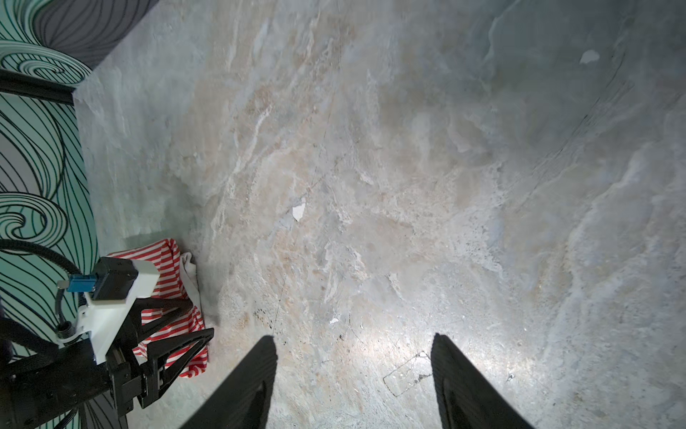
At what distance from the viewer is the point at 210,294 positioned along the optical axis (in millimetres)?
344

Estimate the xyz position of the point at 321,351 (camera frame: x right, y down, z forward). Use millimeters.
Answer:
(-33, 141, 259)

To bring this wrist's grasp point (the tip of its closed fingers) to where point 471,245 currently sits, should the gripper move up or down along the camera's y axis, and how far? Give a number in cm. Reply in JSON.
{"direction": "up", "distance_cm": 2.6}

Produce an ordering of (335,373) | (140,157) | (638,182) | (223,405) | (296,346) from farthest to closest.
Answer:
1. (140,157)
2. (296,346)
3. (335,373)
4. (638,182)
5. (223,405)

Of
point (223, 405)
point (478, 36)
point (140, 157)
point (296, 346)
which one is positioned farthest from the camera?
point (140, 157)

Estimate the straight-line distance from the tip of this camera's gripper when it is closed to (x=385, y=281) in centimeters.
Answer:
12.8

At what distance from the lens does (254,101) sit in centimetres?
27.4

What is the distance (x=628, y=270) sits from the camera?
0.146 m

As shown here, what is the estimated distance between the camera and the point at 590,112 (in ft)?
0.483

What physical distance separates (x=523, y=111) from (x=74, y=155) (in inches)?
32.52

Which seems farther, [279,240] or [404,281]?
[279,240]

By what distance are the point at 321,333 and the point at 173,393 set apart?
363 millimetres

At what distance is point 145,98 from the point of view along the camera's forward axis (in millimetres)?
377

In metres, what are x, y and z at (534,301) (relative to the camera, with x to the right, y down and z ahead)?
(0.127, 0.059, 0.169)

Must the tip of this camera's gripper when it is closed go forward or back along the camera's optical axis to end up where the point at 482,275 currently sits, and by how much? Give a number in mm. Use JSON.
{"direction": "forward", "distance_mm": 88}

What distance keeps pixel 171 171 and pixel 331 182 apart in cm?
28.3

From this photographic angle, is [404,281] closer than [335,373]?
Yes

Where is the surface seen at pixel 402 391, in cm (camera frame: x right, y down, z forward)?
(4.5, 15.4, 22.0)

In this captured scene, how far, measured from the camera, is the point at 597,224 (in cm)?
15.0

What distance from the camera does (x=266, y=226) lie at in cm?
28.2

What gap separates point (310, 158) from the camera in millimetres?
245

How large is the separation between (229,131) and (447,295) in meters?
0.295

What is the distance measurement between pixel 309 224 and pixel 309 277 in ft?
0.176

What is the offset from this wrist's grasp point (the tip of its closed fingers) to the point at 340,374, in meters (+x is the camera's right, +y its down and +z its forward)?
(-0.011, 0.108, 0.156)

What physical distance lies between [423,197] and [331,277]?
0.118m

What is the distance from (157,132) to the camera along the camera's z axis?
37.1 centimetres

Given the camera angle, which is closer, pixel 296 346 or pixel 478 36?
pixel 478 36
